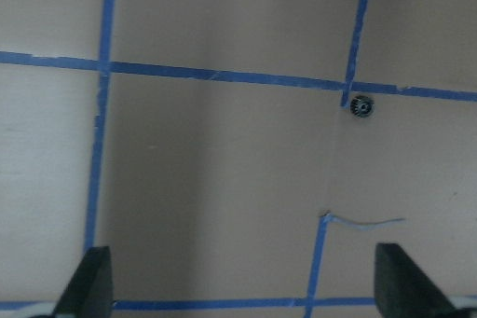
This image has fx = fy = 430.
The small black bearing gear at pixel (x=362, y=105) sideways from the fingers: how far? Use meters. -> Around 0.145 m to the right.
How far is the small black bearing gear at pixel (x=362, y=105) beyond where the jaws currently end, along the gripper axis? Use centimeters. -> 28.7 cm ahead.
